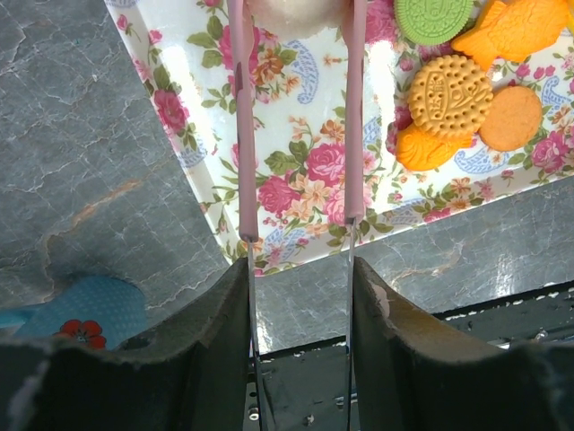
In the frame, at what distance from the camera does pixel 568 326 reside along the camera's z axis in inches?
13.48

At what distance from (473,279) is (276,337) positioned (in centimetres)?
16.7

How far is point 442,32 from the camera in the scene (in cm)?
21.3

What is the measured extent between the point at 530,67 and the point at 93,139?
0.272 metres

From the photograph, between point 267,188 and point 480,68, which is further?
point 267,188

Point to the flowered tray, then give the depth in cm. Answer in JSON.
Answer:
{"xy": [308, 166], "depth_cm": 25.1}

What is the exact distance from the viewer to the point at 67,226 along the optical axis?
25.8 cm

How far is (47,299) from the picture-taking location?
0.280m

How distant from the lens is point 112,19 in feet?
0.637

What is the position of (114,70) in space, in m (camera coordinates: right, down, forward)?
(-0.096, -0.081, 0.220)

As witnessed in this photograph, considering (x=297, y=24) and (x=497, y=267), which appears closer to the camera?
(x=297, y=24)

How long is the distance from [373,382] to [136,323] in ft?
0.667

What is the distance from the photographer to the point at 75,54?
21.5 centimetres

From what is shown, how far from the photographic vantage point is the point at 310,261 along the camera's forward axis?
0.287 m

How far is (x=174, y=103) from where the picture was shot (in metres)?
0.223

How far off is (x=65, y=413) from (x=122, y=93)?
22.2 cm

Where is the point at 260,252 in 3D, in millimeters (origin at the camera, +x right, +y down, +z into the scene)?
(-18, 26, 274)

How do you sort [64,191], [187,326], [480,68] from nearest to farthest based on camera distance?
[187,326] < [480,68] < [64,191]

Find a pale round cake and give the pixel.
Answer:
(295,13)
